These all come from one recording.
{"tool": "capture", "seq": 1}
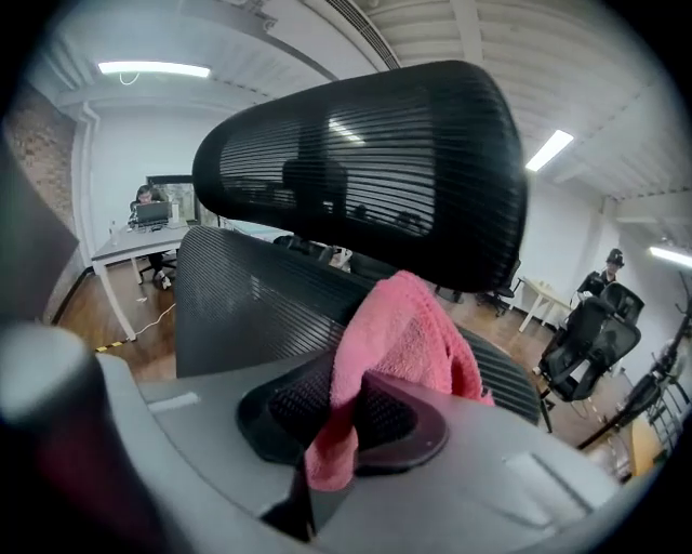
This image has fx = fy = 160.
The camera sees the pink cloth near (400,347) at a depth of 0.087 m.
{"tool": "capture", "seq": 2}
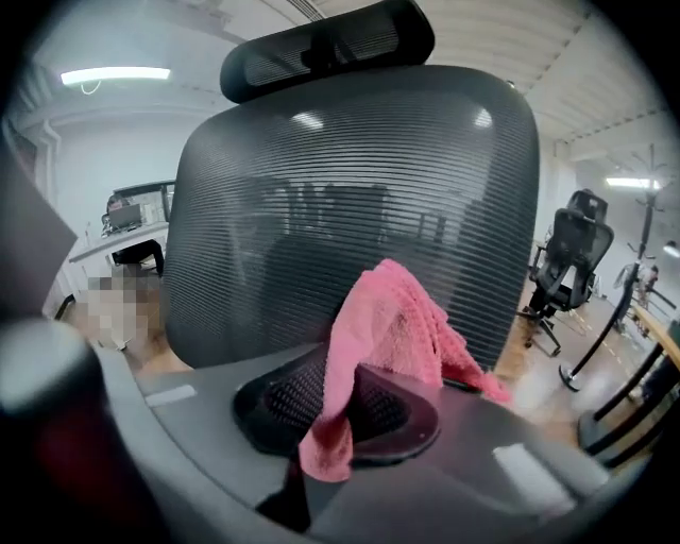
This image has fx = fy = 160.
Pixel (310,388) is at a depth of 0.074 m.
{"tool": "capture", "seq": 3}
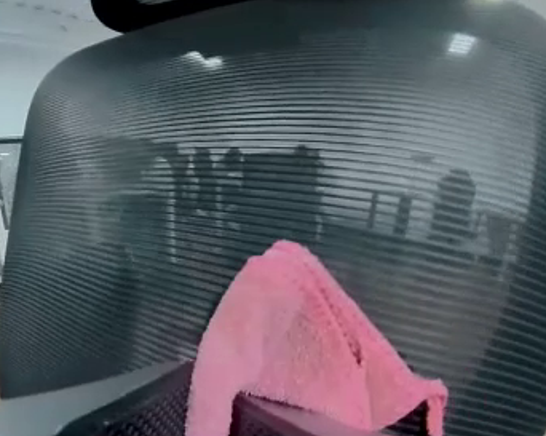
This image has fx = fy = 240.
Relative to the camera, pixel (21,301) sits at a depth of 0.131 m.
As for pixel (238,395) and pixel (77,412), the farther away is pixel (238,395).
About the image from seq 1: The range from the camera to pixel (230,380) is 0.051 m.
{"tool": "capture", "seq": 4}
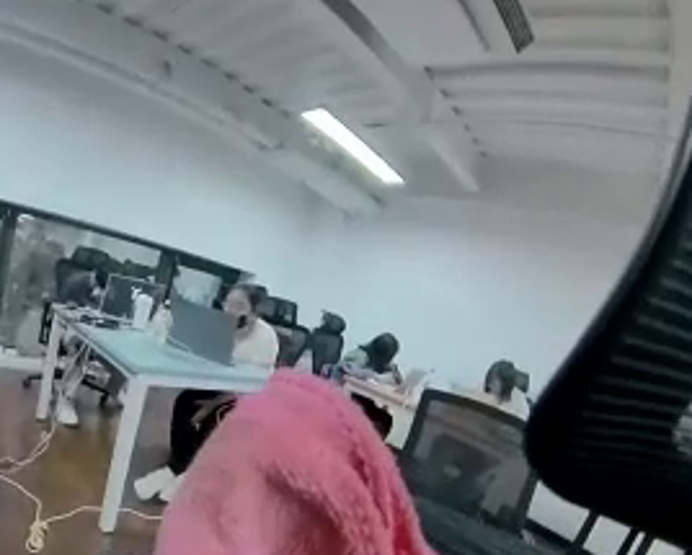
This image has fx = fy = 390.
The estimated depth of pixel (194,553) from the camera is 0.071 m.
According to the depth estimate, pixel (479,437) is 1.263 m from the camera.
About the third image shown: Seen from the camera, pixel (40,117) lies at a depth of 0.181 m.
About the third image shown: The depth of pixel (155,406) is 0.056 m.
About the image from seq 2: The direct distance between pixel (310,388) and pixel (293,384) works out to 0.017 m.
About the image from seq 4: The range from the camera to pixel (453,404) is 1.319 m.
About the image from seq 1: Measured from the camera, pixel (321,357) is 0.089 m away.
